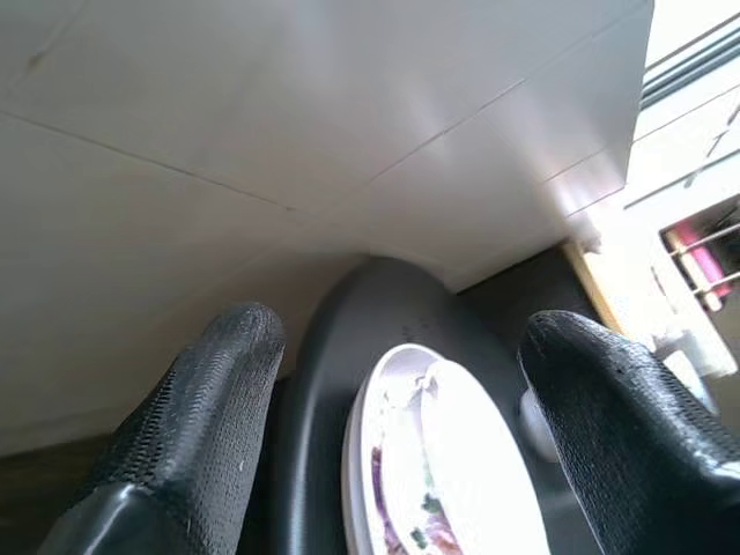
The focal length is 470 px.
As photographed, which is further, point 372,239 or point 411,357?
point 372,239

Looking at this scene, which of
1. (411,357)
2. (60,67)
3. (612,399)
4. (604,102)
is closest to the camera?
(612,399)

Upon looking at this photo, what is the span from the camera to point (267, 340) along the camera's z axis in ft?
0.296

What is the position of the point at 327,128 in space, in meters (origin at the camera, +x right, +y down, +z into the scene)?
(-0.026, -0.085, 0.271)

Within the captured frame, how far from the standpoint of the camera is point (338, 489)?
0.790 feet

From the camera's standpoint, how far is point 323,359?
0.964 feet

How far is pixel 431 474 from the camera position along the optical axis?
25.3 cm

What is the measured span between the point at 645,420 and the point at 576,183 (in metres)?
0.586

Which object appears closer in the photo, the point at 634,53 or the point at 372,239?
the point at 634,53

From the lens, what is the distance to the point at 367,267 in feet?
1.400

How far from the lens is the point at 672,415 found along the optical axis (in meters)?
0.063

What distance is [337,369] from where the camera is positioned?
11.80 inches

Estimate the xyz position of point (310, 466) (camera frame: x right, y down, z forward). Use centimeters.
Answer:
(-3.1, 9.4, 23.3)

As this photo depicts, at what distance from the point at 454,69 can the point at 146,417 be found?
25.7 cm

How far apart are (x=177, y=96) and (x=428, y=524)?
23.7 centimetres

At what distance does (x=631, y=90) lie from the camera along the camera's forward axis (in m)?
0.395

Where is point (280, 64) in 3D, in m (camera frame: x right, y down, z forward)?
(-0.041, -0.094, 0.207)

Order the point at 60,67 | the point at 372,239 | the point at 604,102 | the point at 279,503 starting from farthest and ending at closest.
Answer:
the point at 372,239, the point at 604,102, the point at 279,503, the point at 60,67

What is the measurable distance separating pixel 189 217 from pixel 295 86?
0.126 metres

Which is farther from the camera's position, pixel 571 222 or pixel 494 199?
pixel 571 222

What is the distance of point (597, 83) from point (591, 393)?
1.159 feet

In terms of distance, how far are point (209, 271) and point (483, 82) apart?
25.7 cm

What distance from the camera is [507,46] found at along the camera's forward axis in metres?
0.265
